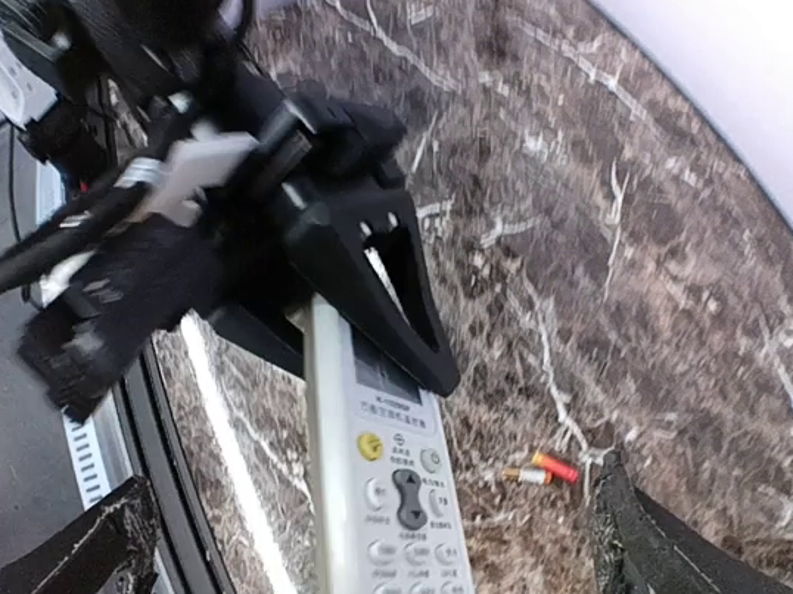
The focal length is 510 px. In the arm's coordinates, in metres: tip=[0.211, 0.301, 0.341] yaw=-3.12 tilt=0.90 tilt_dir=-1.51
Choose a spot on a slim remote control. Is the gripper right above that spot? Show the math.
Slim remote control: at (388, 491)
Where the gripper would land: (379, 505)
Offset right in the image ≈ 0.002 m
Offset up in the image ≈ 0.004 m
Image right, in the arm's axes = (cos(yaw), sin(yaw)) = (cos(-3.12), sin(-3.12)) = (-1.000, -0.022)
Image up, in the arm's axes = (-sin(yaw), cos(yaw)) = (0.022, -1.000)
Move = offset right × image right + offset up × image up = 0.002 × (-1.000, -0.022) + 0.004 × (0.022, -1.000) = (-0.002, -0.004) m
New position = tip + move = (0.211, 0.301) + (-0.002, -0.004) = (0.209, 0.297) m
Length of the move = √((-0.002)² + (-0.004)²) = 0.004 m
Lined up (within 0.02 m)? 0.004 < 0.02, so yes
